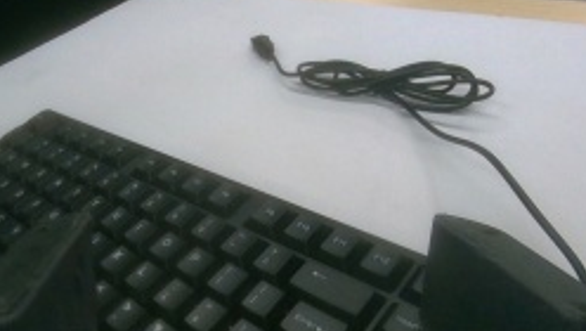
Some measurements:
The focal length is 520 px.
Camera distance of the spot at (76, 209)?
26.0 centimetres.
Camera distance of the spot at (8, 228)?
25.4 centimetres.
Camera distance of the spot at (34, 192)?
27.7 centimetres.
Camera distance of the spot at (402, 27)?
44.4 centimetres.
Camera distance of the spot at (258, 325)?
19.4 centimetres.
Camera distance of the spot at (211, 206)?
25.1 centimetres.
